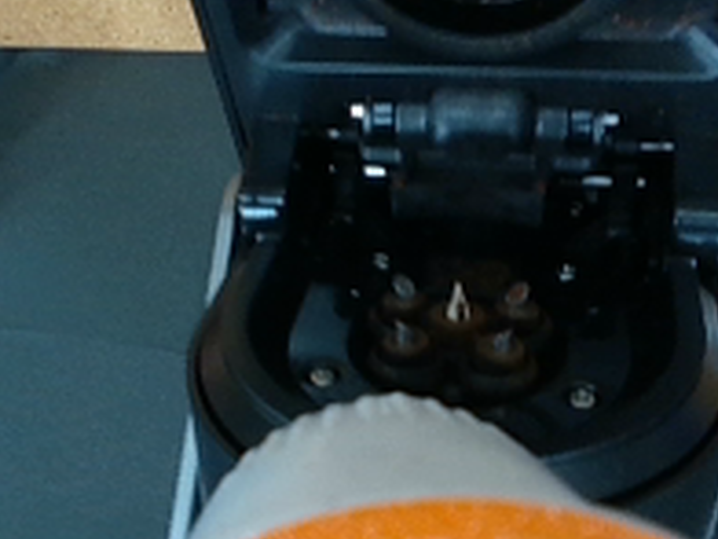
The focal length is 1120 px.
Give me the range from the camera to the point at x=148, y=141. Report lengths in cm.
around 62.9 centimetres
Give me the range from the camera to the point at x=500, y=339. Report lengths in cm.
around 21.7 centimetres
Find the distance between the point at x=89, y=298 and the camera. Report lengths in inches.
around 22.6 inches
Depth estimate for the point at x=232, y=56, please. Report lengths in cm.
around 24.7 centimetres
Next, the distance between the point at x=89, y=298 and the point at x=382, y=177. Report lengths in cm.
around 34.6 centimetres
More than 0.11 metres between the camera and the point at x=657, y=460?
yes
